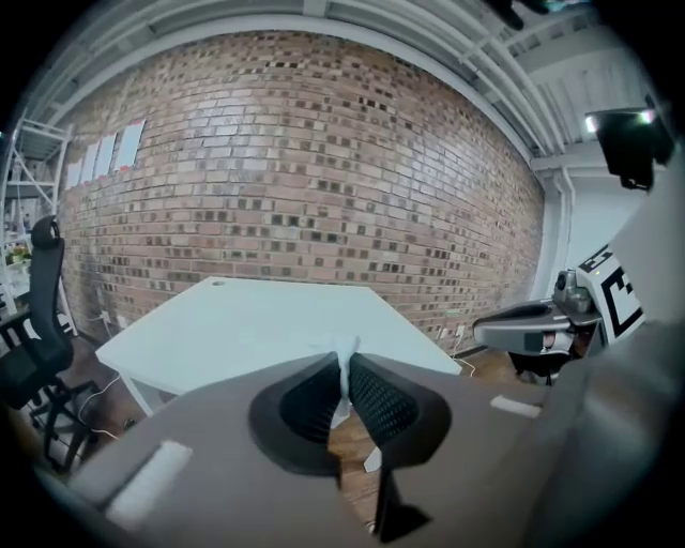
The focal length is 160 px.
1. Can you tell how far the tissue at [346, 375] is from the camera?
3.8 inches, roughly.
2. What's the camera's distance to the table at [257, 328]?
Approximately 14.2 inches.
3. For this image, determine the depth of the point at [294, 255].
Around 29.0 inches.
